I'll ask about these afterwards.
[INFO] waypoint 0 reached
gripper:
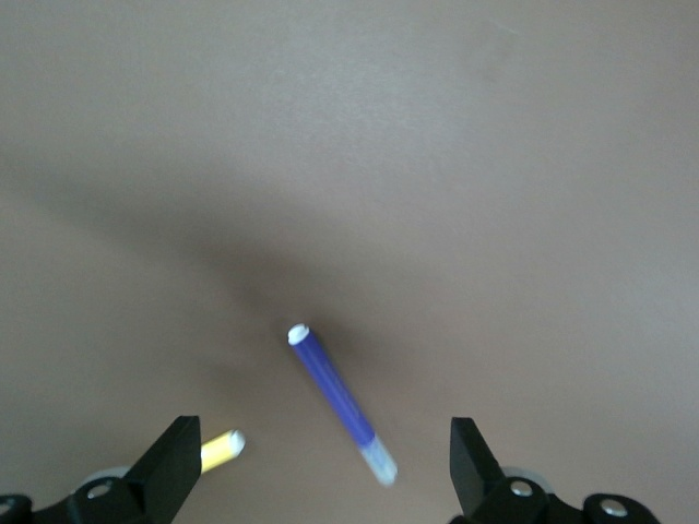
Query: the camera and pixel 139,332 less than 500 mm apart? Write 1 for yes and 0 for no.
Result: 1
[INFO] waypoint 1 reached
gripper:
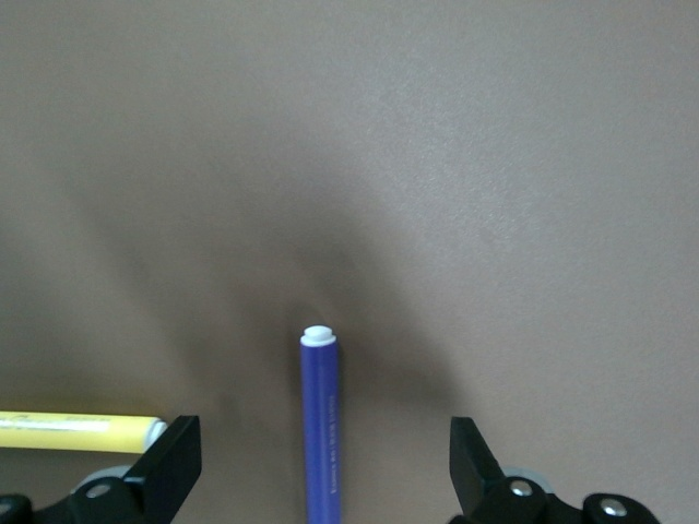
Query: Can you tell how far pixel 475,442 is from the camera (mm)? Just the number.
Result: 128
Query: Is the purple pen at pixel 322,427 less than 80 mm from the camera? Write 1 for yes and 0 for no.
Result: 0
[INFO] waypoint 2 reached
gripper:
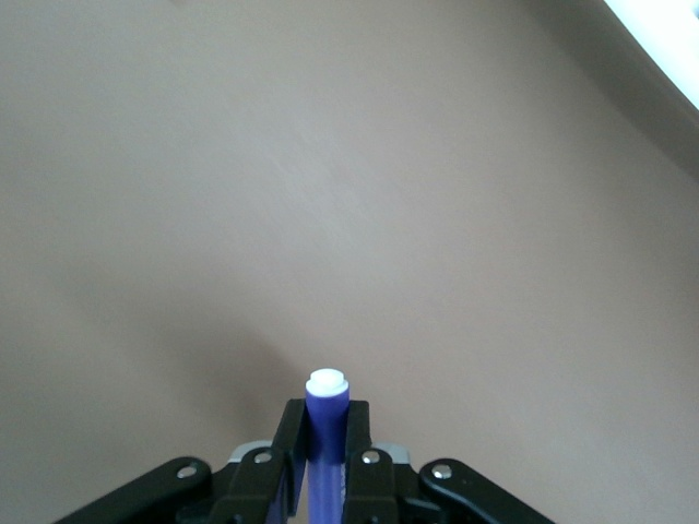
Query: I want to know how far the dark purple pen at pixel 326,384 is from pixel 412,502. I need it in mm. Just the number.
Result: 50
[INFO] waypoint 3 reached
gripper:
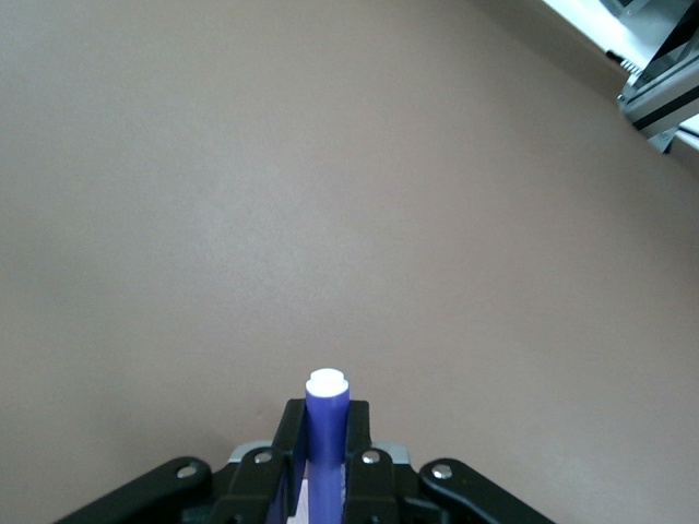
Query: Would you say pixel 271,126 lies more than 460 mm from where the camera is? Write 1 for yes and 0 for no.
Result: 0
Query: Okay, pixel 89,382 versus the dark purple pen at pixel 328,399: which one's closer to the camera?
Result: dark purple pen at pixel 328,399
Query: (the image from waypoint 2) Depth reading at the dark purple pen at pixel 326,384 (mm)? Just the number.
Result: 145
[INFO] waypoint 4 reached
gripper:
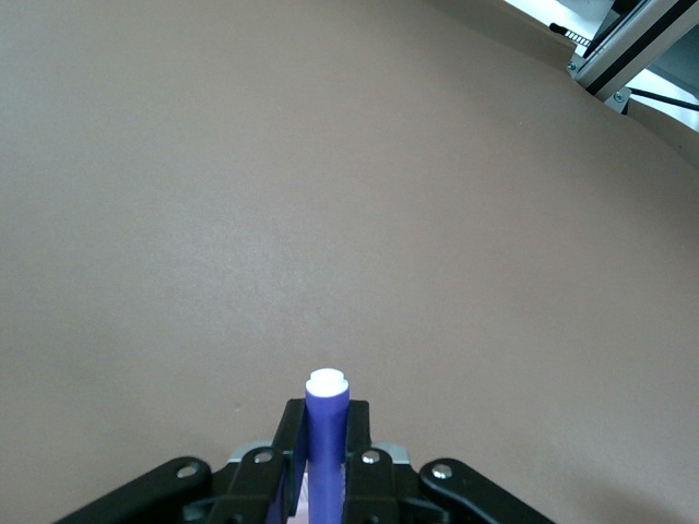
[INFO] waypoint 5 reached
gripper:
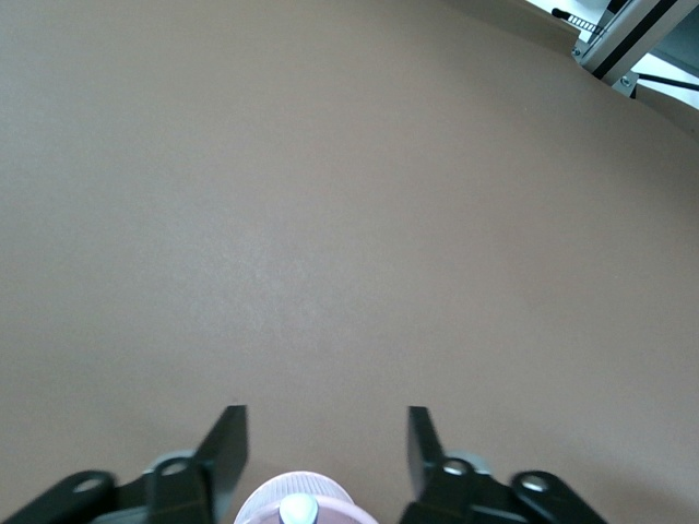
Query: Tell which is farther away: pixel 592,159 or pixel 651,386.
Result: pixel 592,159
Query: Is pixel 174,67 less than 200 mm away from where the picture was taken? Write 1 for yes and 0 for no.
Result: 0
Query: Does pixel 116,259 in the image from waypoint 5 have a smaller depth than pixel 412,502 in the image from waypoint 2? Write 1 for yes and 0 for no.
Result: 0
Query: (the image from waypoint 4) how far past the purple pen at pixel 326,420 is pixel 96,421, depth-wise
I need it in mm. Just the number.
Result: 131
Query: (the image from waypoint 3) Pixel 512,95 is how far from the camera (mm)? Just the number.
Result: 393
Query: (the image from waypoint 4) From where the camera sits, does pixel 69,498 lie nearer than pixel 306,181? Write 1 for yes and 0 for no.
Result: 1
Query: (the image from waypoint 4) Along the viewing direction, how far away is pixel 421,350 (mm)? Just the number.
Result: 325
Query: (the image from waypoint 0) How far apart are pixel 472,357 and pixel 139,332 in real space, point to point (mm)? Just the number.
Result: 221
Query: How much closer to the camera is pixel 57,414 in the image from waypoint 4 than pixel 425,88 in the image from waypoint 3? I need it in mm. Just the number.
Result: 103
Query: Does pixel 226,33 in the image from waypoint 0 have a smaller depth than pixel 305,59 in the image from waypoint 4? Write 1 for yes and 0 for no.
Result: 1
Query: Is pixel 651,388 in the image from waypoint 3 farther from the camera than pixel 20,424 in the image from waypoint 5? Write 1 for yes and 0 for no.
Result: 1
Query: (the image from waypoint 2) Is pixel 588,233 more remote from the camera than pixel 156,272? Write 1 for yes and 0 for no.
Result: 1
